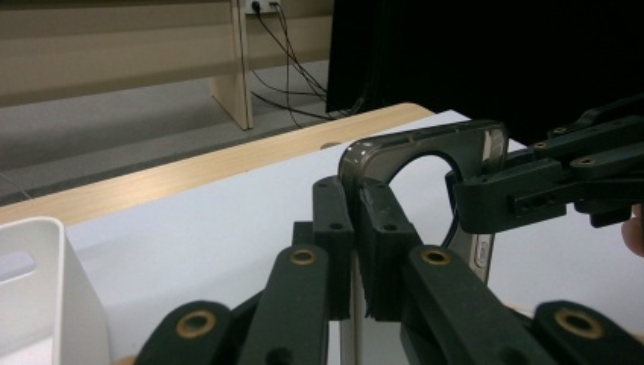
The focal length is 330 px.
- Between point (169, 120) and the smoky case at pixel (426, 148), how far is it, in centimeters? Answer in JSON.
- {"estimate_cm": 202}
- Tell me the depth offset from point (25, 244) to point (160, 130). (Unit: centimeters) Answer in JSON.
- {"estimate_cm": 160}
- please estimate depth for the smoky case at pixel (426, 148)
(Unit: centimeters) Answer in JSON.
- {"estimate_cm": 12}
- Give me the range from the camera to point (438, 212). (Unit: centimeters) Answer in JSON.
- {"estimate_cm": 38}
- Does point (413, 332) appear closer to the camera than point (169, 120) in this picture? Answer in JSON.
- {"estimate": true}
